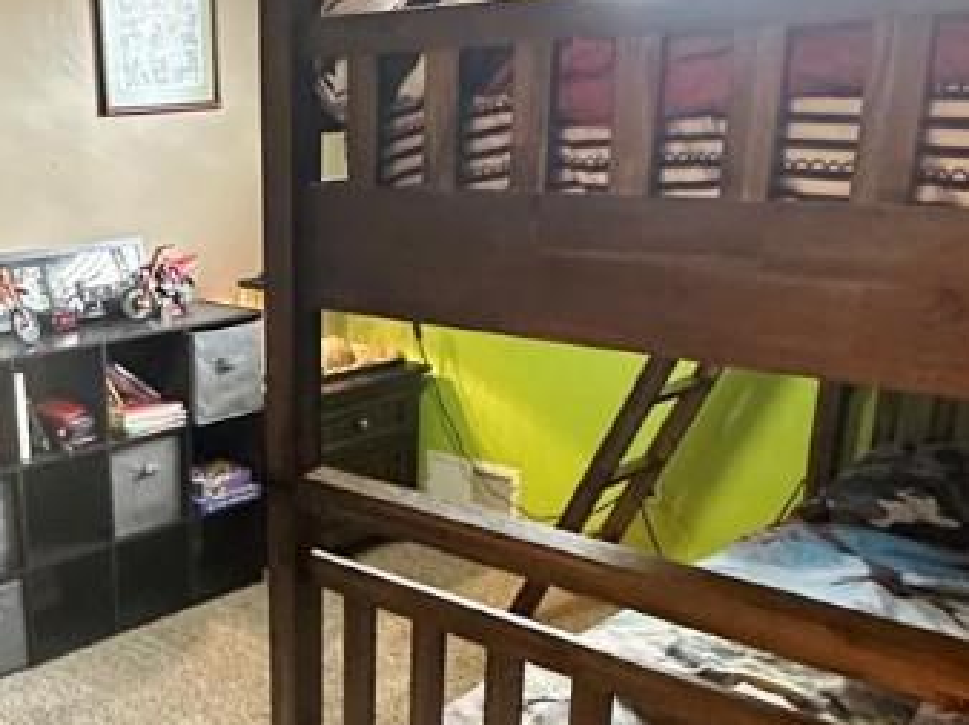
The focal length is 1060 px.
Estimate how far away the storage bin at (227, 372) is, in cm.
324.6
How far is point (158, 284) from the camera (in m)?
3.275
